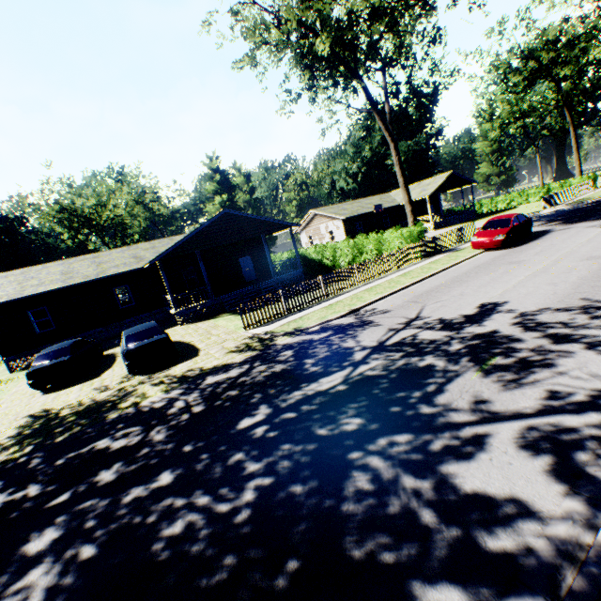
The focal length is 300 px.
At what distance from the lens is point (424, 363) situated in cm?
702

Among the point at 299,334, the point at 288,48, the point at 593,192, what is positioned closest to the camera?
the point at 299,334

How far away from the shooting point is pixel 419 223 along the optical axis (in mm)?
20438

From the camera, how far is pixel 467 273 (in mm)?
13906

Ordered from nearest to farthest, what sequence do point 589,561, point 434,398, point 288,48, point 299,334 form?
point 589,561 < point 434,398 < point 299,334 < point 288,48

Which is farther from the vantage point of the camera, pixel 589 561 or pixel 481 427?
pixel 481 427

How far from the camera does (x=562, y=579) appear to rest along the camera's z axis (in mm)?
2730

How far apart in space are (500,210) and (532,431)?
47.0m

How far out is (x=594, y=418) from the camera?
4.33 metres

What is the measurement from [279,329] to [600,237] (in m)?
15.5

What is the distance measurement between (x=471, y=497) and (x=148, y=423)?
7225 millimetres

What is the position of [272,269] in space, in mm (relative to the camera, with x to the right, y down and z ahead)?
(-2129, -2418, 23094)

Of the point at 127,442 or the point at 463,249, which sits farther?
the point at 463,249

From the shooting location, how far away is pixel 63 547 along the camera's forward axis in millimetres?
4539

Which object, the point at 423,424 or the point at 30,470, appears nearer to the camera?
the point at 423,424

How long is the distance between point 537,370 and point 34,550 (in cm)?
904

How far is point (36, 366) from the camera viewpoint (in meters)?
13.0

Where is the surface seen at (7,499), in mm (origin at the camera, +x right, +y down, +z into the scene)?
(-5970, 4040, 6113)

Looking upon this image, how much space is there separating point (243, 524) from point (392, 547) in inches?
78.1

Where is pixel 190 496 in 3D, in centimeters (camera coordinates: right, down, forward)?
(-180, 319, 489)

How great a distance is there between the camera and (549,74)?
34.5m

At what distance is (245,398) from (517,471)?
565 cm

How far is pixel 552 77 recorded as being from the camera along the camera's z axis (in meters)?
35.5
